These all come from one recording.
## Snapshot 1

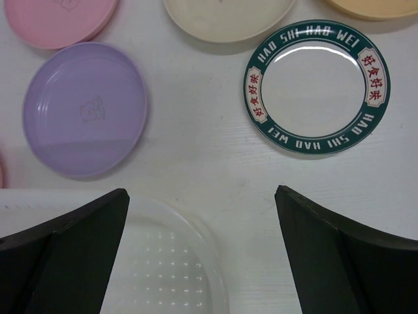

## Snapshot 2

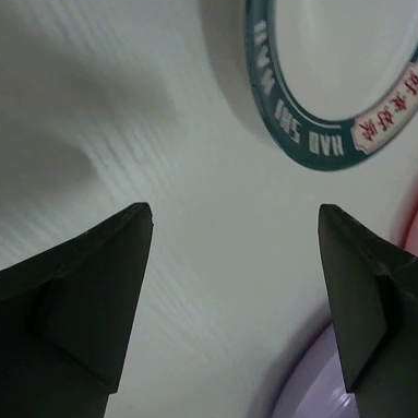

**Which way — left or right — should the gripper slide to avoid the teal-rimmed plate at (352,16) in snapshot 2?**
Left.

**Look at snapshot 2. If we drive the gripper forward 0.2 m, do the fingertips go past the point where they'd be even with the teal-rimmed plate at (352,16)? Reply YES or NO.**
YES.

